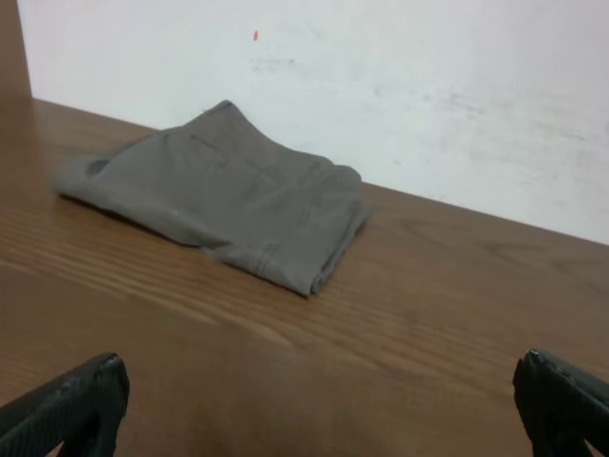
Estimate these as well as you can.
Camera-wise, the spot at pixel x=471, y=111 or the spot at pixel x=553, y=323, which is closer? Reply in plain English.
The spot at pixel x=553, y=323, it seems.
Of the spot at pixel x=336, y=433 and the spot at pixel x=525, y=304, which has the smaller depth? Reply in plain English.
The spot at pixel x=336, y=433 is in front.
Is the spot at pixel x=517, y=255 nearer the camera than the spot at pixel x=66, y=315 is? Write 1 for yes and 0 for no.
0
Depth reading at the spot at pixel x=399, y=434? Reply in plain English.
Maybe 27.1 centimetres.
Find the real distance, not the image one, between the spot at pixel x=553, y=323 and the spot at pixel x=399, y=434. Reply in plain English.
About 23.5 centimetres apart.
